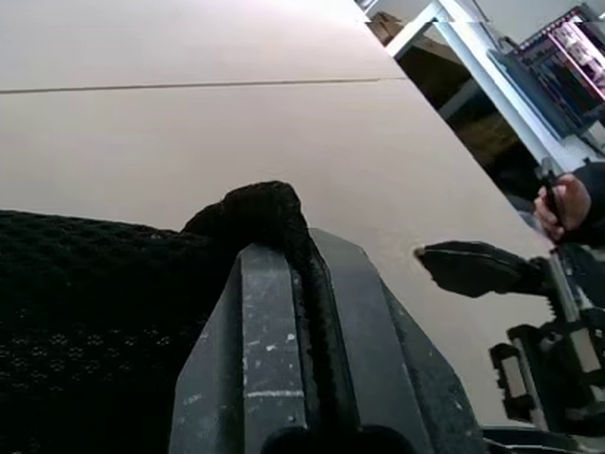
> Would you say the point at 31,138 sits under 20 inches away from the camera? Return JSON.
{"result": true}
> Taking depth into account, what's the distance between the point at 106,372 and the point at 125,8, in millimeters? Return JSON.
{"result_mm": 338}
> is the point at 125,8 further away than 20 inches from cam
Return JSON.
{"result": false}
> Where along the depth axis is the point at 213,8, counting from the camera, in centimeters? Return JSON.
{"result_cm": 47.3}
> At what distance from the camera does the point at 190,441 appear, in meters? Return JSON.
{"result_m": 0.058}
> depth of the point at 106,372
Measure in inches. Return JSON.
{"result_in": 3.9}
